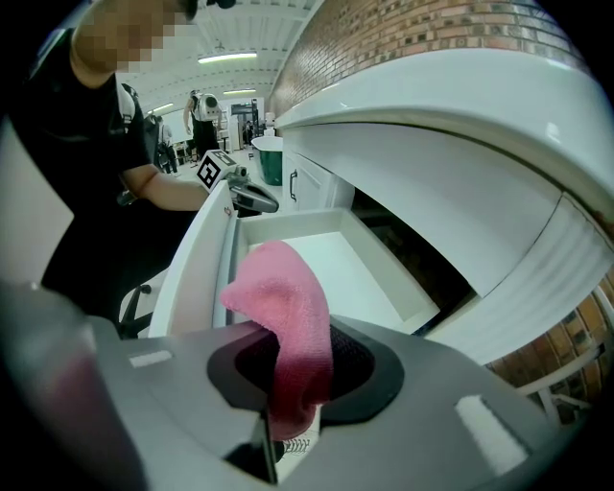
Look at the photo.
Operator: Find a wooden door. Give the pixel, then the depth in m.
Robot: I can't see the wooden door here.
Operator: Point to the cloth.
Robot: (287,315)
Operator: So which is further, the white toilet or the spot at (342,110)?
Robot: I don't see the white toilet anywhere in the frame.
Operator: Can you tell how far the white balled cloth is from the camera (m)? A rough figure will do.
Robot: There isn't a white balled cloth in this view.
